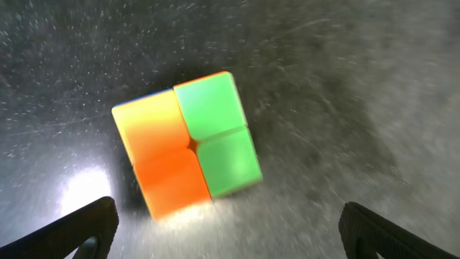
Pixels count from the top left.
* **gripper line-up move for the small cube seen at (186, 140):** 2 cm left and 2 cm up.
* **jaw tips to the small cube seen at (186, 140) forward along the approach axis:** 3 cm.
